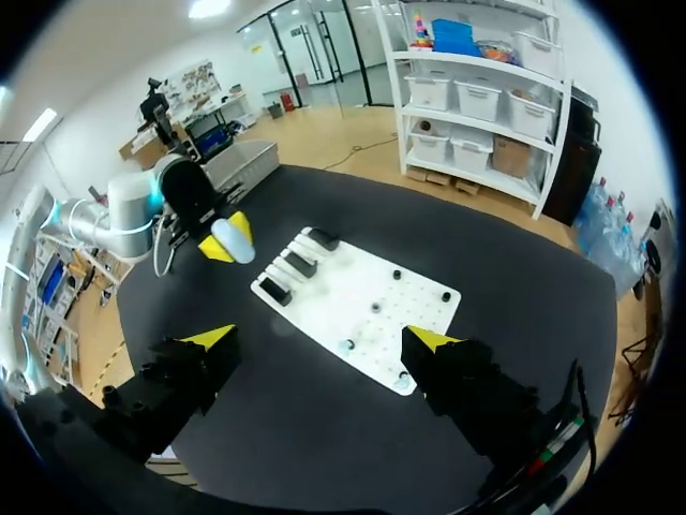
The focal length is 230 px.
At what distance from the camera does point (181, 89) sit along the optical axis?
2639 millimetres

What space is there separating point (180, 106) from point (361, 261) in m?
4.449

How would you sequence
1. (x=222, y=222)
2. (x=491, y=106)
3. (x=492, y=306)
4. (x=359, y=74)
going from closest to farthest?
(x=222, y=222) → (x=492, y=306) → (x=491, y=106) → (x=359, y=74)

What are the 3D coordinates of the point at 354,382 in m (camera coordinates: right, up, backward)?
(0.031, -0.164, -0.247)

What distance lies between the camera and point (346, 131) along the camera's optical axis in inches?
98.10

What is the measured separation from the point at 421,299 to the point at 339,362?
0.139 m

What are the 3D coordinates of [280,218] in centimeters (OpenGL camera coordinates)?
(-10.6, 6.9, -48.0)

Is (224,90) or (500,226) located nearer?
(500,226)

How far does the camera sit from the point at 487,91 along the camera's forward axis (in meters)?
0.813

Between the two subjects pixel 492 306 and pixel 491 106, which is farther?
pixel 491 106

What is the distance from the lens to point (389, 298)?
302mm

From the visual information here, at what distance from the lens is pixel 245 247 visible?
221mm

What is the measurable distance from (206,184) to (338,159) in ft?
6.529

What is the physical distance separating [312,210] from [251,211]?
16.3 cm

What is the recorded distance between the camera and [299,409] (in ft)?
0.777

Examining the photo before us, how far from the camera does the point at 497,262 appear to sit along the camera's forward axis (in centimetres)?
29.2

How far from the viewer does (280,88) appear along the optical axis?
11.999ft
